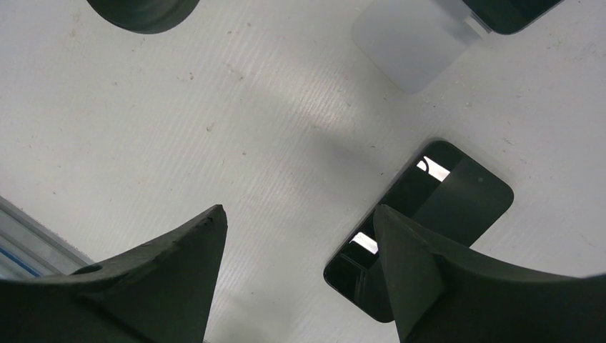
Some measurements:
Input: Exercise: find the lateral displacement from the fingertips to the black phone near (446, 193). Give it in centimeters. Leave out the unit. Count right as positive.
Output: +10.5
Input: How far in the gripper's pointing direction does the black phone near (446, 193) lie beyond the fingertips? Give it in centimeters. Leave out the unit.
Output: 5.0
